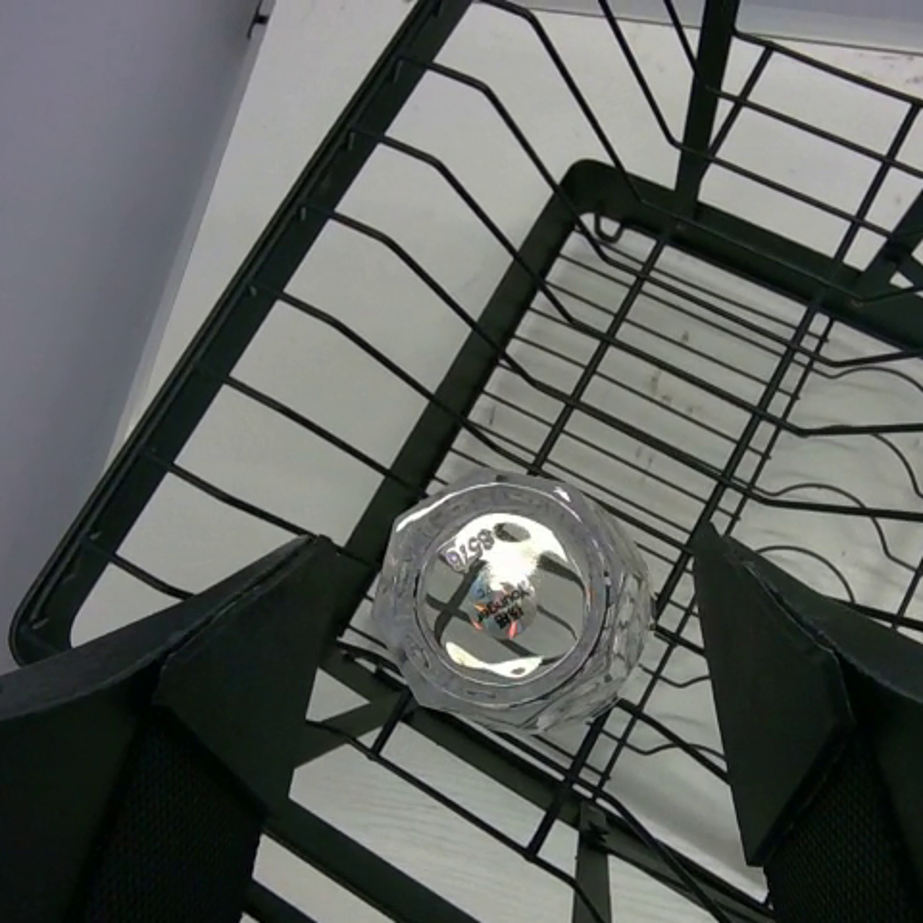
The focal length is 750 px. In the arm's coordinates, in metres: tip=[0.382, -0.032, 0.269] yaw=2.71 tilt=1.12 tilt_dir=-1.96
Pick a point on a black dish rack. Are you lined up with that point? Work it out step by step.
Black dish rack: pixel (402, 462)
Going straight down, the gripper lands at: (507, 591)
Error right in the picture ≈ -0.078 m
Error up in the picture ≈ 0.084 m
Picture right, in the arm's axes = (cos(yaw), sin(yaw)) = (cos(2.71), sin(2.71)) = (-0.908, 0.418)
Picture up, in the arm's axes = (-sin(yaw), cos(yaw)) = (-0.418, -0.908)
Move = error right * picture right + error up * picture up = -0.078 * (-0.908, 0.418) + 0.084 * (-0.418, -0.908) = (0.036, -0.109) m
Goal = tip + move = (0.382, -0.032) + (0.036, -0.109) = (0.418, -0.141) m
Distance to move = sqrt(0.036^2 + (-0.109)^2) = 0.115 m
Lined up (within 0.02 m)? 0.115 >= 0.02, so no
